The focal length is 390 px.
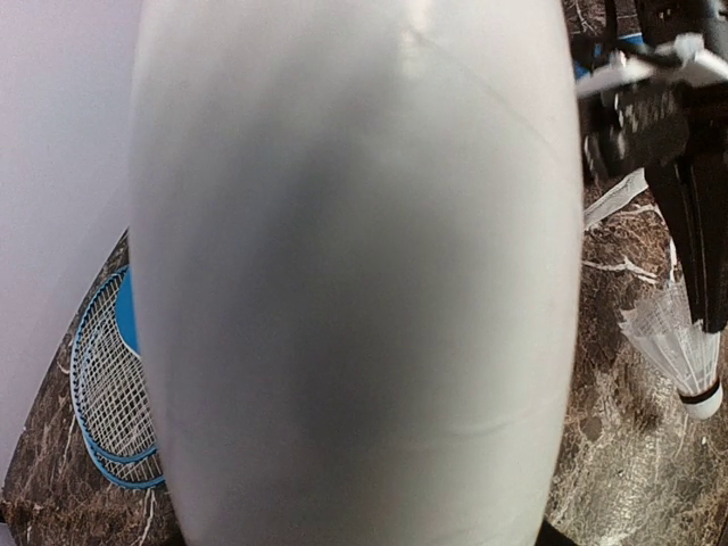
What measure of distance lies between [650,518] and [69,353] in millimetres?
619

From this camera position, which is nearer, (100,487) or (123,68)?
(100,487)

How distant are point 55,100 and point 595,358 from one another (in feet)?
2.072

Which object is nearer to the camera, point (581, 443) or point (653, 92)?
point (653, 92)

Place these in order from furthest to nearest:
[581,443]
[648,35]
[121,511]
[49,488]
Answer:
[49,488], [121,511], [581,443], [648,35]

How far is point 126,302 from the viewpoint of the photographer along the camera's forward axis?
13.74 inches

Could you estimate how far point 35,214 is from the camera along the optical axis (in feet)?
1.282

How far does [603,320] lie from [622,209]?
9.9 cm

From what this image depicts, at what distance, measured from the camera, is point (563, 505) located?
19.0cm

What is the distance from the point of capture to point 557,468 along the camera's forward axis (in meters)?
0.204

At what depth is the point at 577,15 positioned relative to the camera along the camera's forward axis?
1.291 feet

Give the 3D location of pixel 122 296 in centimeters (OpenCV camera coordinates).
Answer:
(-24.1, 2.3, 35.7)

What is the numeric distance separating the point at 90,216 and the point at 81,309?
132mm

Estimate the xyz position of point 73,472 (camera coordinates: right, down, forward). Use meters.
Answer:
(-0.322, 0.227, 0.327)

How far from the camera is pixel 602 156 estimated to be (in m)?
0.082

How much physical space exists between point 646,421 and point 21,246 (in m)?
0.671

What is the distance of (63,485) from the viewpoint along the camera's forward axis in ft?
1.063

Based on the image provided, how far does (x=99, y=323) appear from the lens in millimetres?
405

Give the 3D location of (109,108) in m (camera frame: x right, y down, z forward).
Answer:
(-0.338, -0.230, 0.434)

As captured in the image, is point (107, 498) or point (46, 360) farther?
point (46, 360)

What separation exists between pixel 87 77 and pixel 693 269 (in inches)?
24.61

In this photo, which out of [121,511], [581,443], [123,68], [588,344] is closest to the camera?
[581,443]

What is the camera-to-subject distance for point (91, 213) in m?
0.462
